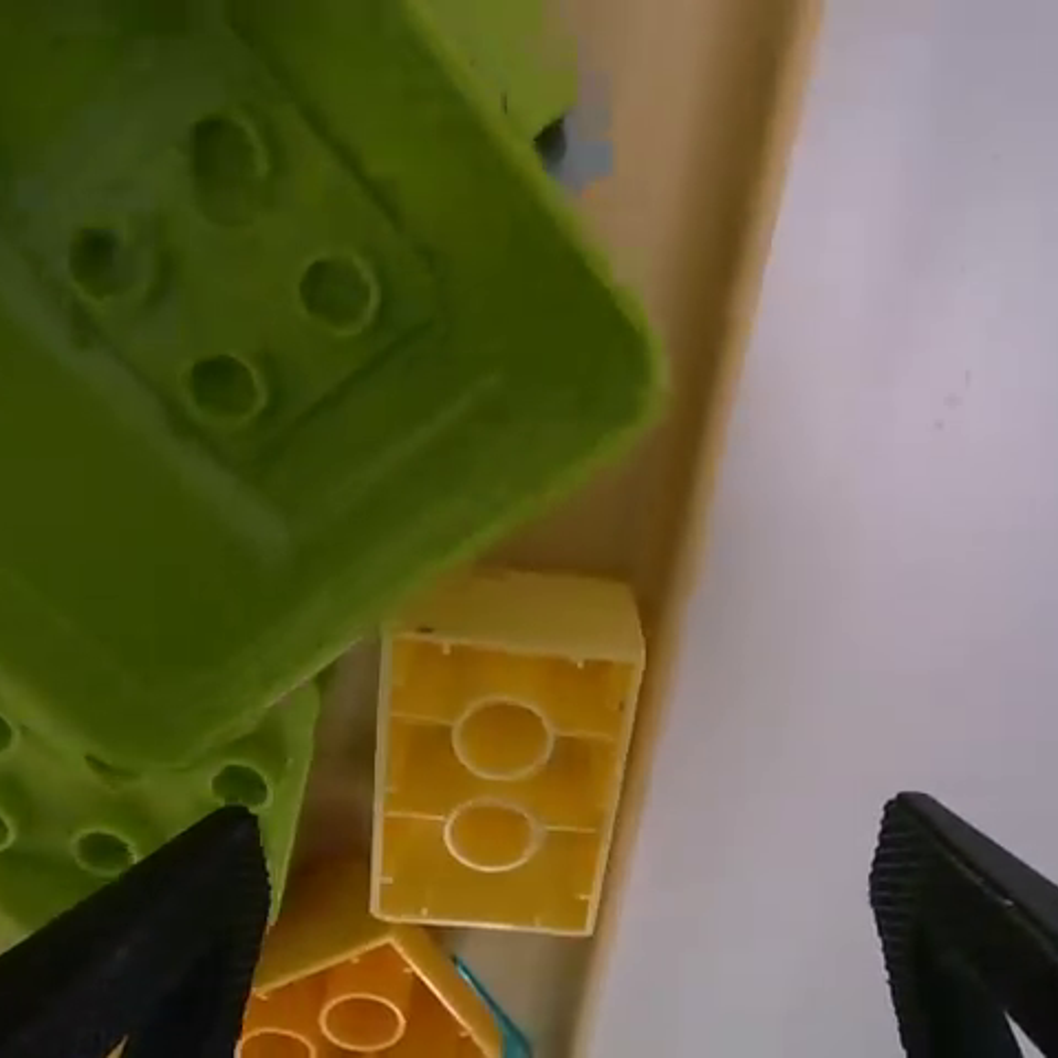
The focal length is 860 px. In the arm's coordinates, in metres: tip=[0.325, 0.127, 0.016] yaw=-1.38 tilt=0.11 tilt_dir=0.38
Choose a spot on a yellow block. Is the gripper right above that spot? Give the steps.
Yellow block: at (503, 757)
Spot straight below the gripper: (568, 739)
Gap right in the picture: about -0.009 m
Gap up in the picture: about -0.003 m
Picture right, in the arm's axes = (cos(yaw), sin(yaw)) = (cos(-1.38), sin(-1.38)) = (0.190, -0.982)
Picture up, in the arm's axes = (-sin(yaw), cos(yaw)) = (0.982, 0.190)
Move = gap right * picture right + gap up * picture up = -0.009 * (0.190, -0.982) + (-0.003) * (0.982, 0.190) = (-0.005, 0.008) m
Goal = tip + move = (0.325, 0.127) + (-0.005, 0.008) = (0.320, 0.135) m
Distance to move = sqrt((-0.005)^2 + 0.008^2) = 0.009 m
Lined up (within 0.02 m)? 0.009 < 0.02, so yes
